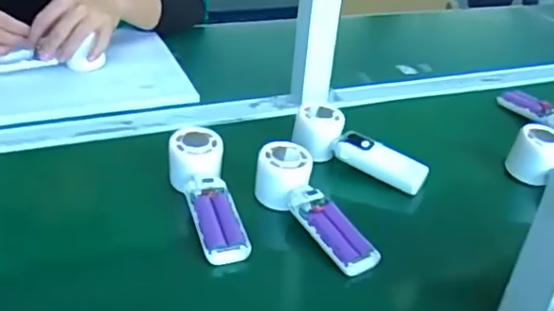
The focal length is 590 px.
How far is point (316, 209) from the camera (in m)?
0.582
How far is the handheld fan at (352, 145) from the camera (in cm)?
70.6
